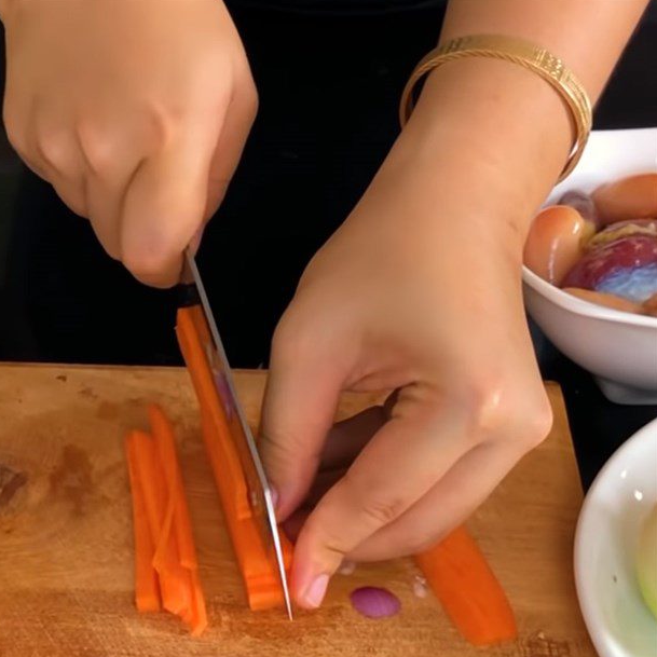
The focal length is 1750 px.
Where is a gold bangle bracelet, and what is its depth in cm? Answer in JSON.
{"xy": [517, 57], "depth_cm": 62.7}
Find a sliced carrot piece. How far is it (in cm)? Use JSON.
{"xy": [179, 512], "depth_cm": 67.4}
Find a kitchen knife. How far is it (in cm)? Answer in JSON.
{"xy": [238, 427], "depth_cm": 64.3}
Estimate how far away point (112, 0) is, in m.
0.63
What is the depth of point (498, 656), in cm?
63.9
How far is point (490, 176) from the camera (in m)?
0.61
